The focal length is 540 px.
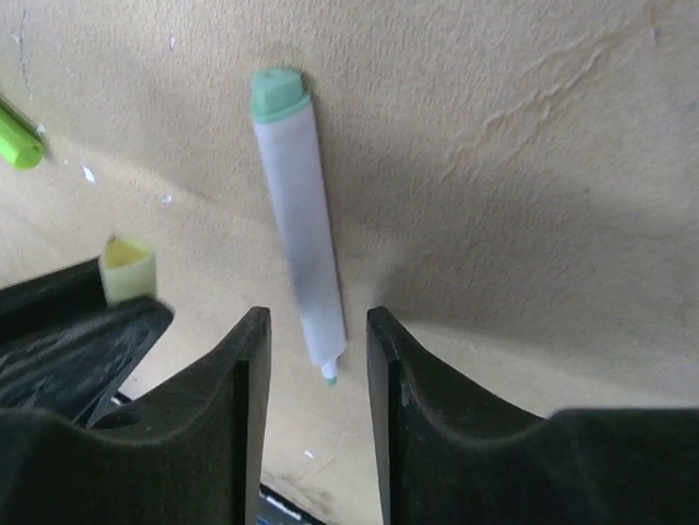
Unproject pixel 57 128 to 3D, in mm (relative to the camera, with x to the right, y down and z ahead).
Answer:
(-97, -44, 171)

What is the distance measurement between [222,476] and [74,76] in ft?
0.409

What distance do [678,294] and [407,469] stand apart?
62 mm

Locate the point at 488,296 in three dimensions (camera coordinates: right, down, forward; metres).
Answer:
(0.032, 0.008, 0.128)

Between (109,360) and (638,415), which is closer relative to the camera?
(638,415)

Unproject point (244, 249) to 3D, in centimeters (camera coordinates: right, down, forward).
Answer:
(-3.3, -0.4, 16.6)

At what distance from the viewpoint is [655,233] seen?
0.097 m

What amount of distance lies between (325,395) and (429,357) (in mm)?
109

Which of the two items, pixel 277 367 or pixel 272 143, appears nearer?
pixel 272 143

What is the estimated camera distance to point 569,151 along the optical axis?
0.308 feet

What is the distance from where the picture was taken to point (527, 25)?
0.083 m

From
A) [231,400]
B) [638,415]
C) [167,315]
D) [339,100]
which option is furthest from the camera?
[167,315]

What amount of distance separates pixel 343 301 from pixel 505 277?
5.3 cm

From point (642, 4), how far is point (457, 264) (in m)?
0.064

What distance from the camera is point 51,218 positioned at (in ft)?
0.734

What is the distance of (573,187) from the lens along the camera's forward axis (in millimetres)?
98

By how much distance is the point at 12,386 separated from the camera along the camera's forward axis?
10.7 centimetres

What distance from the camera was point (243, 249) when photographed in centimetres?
16.6

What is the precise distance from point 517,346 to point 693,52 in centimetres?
7.7

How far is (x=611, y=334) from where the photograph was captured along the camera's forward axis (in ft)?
0.386

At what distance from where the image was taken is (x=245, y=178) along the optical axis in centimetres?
14.2

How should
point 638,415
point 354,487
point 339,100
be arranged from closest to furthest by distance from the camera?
point 638,415
point 339,100
point 354,487

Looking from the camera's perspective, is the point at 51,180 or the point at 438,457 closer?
the point at 438,457
